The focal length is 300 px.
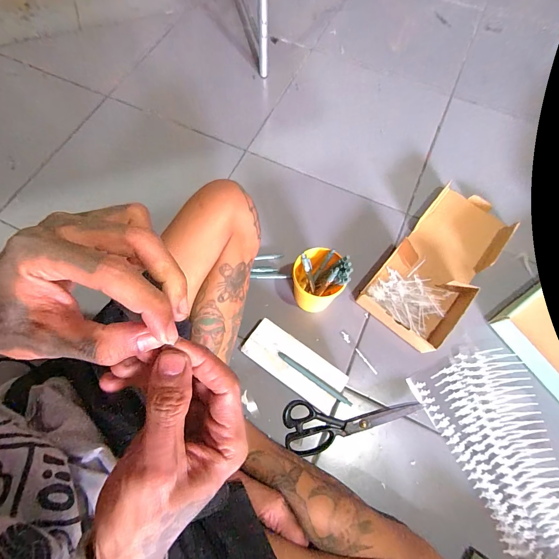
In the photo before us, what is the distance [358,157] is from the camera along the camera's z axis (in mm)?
689

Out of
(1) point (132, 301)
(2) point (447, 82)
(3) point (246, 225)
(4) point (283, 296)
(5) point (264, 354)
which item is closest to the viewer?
(1) point (132, 301)

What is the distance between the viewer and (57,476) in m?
0.281

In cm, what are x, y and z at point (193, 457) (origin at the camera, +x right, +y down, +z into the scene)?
(-5.1, 10.6, 18.0)

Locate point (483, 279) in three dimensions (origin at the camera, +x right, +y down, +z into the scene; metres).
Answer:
(0.397, 0.000, 0.591)

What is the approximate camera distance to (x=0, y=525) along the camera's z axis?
0.745 feet

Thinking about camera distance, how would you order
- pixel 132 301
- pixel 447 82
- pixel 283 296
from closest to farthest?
pixel 132 301 → pixel 283 296 → pixel 447 82

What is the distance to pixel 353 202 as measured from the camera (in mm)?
682

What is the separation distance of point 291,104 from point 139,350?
78.2 centimetres

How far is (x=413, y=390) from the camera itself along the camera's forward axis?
1.771 feet

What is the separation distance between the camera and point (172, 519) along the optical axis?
0.545 ft

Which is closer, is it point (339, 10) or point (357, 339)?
point (357, 339)

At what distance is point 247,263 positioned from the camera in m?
0.498

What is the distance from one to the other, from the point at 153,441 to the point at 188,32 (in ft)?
3.361

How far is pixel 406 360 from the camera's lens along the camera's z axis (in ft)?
1.840

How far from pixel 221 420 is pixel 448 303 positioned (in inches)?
21.32

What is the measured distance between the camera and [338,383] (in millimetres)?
509

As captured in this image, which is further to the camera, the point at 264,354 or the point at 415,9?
the point at 415,9

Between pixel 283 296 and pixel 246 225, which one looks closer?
pixel 246 225

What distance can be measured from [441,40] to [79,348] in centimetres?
106.9

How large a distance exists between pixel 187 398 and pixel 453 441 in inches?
20.73

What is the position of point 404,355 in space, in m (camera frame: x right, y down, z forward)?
(0.233, 0.141, 0.564)

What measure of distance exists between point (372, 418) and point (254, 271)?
342 mm
